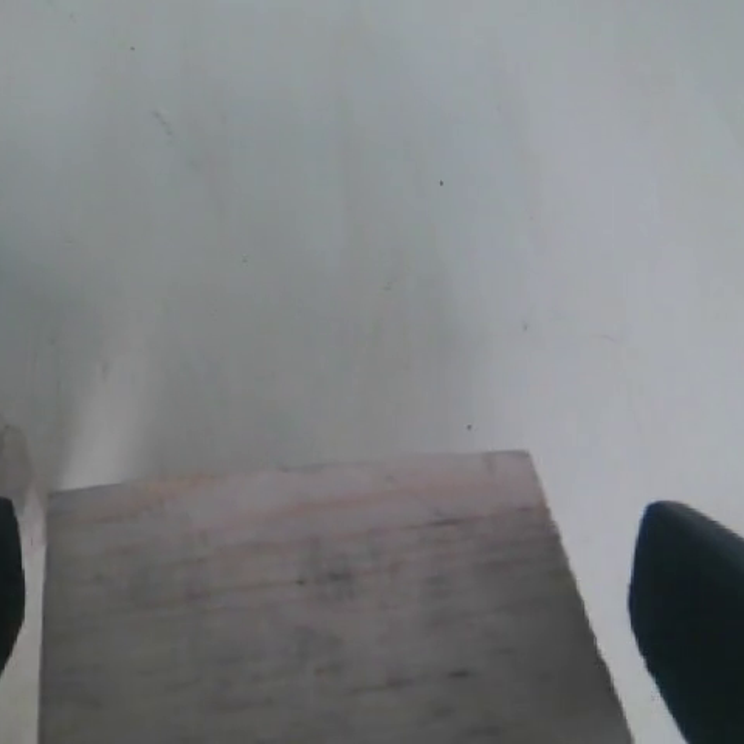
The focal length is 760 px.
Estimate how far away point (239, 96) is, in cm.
29.8
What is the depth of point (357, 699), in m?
0.104
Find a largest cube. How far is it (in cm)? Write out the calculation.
Position in the image: (306, 589)
Opposite edges: (48, 597), (578, 597)
Size in the image = 578 − 48 = 530 px
Real size ≈ 7.7 cm
Distance from the camera = focal length × real size ÷ size in the image = 760 × 7.7 ÷ 530 = 11.0 cm
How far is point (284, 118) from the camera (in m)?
0.296
